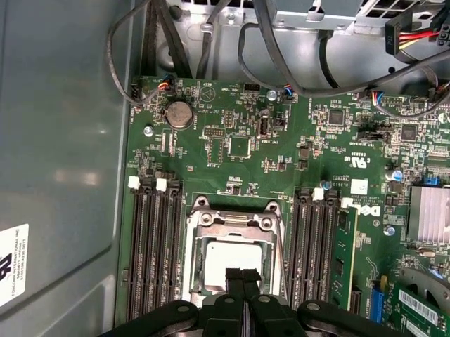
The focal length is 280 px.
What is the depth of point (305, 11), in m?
0.137
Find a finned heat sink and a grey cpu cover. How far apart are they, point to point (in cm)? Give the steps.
Finned heat sink: at (427, 213), depth ≈ 20.5 cm
Grey cpu cover: at (235, 223), depth ≈ 21.3 cm
Gap across the image ≈ 14.4 cm
Depth gap = 21.3 - 20.5 = 0.8 cm
Straight-line distance = sqrt(gap across the image^2 + depth gap^2) = sqrt(14.4^2 + 0.8^2) = 14.4 cm
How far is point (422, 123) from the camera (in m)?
0.217
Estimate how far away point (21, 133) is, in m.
0.111
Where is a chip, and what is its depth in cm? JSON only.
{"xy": [227, 256], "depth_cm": 21.1}
